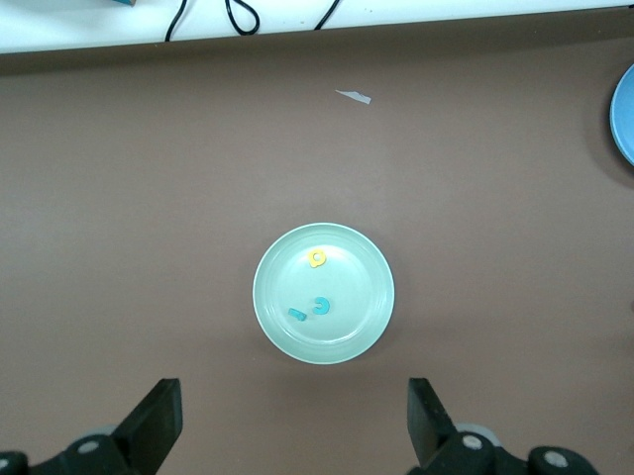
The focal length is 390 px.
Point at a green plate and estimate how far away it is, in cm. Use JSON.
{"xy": [322, 282], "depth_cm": 55.6}
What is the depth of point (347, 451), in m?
0.55
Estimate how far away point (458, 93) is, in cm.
56.1
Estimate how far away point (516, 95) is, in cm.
55.6
